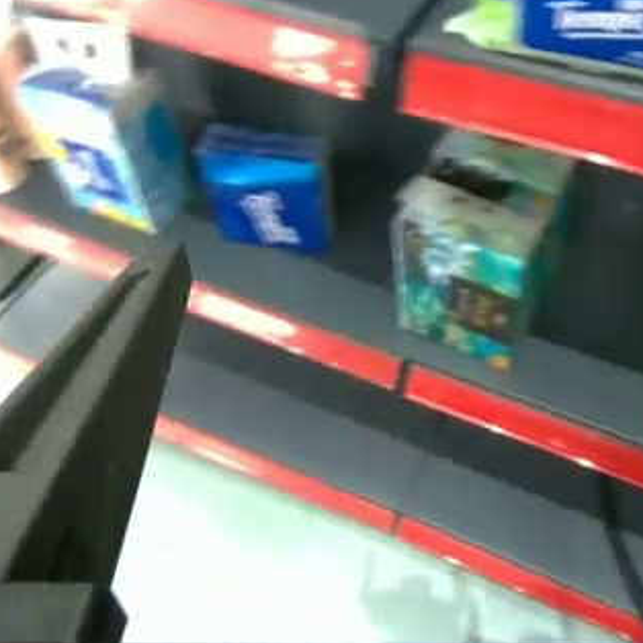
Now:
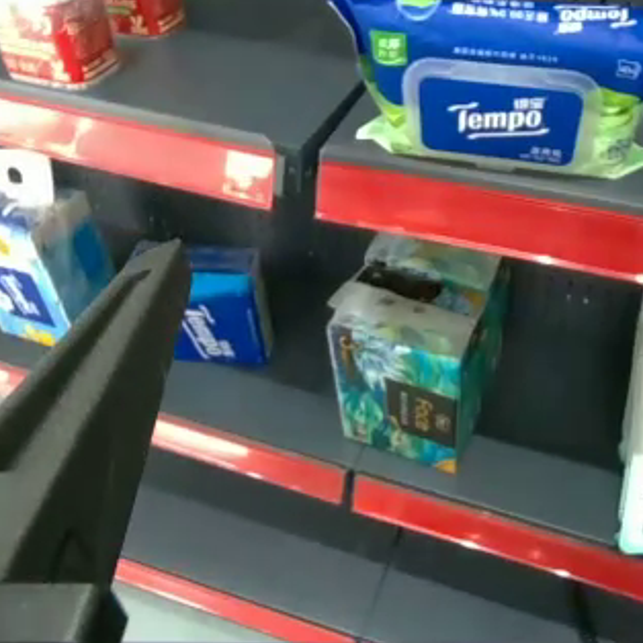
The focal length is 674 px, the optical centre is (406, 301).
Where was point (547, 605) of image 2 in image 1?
[578, 496]
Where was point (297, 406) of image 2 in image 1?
[358, 295]
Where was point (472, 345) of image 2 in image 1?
[536, 246]
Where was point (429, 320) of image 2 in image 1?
[496, 220]
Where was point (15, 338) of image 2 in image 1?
[85, 213]
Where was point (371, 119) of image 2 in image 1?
[463, 11]
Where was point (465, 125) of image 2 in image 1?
[565, 24]
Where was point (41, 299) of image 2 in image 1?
[115, 176]
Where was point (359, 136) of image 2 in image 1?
[448, 28]
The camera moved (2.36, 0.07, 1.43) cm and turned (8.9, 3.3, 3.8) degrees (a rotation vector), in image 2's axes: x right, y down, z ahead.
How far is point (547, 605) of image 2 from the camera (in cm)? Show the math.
Same point in image 1: (578, 496)
Lens distortion: small
With the camera's turn undone = (578, 496) rotated by (-8.9, -3.3, -3.8) degrees = (562, 601)
Disparity in x = 562 - 547 = 15 px
Pixels from centre = 562 - 406 = 156 px
Depth = (focal length × move right - pixels from centre × move ahead) / disparity = (674 × 2.36 - 156 × 1.43) / 15 = (1590.64 - 223.08) / 15 = 1367.56 / 15 = 91.2 cm
